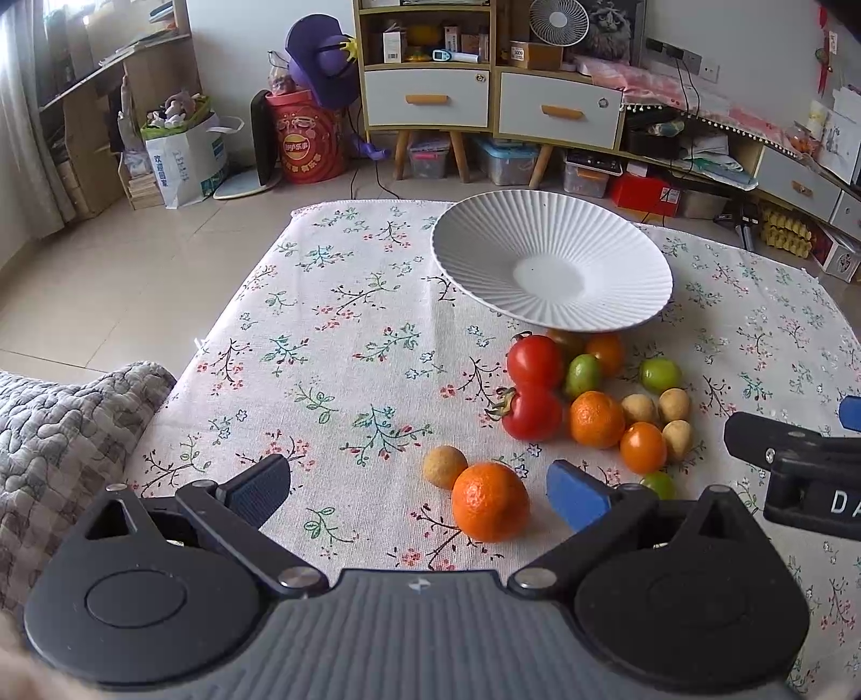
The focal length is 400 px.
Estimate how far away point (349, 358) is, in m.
0.286
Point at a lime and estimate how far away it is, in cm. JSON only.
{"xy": [659, 372], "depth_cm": 23.9}
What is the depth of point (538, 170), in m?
1.085
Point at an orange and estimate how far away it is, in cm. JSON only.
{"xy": [488, 497], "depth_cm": 18.0}
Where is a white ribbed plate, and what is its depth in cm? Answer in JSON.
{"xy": [545, 258], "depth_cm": 34.5}
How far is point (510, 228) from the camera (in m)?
0.353
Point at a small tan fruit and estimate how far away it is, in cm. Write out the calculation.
Pixel: (444, 462)
Opposite edges: (431, 483), (455, 448)
Span in the image = √((455 − 431)² + (483 − 448)²) = 42 px
Actual span ≈ 2.3 cm
Distance = focal length × actual span ÷ span in the image = 400 × 2.3 ÷ 42 = 21.9 cm
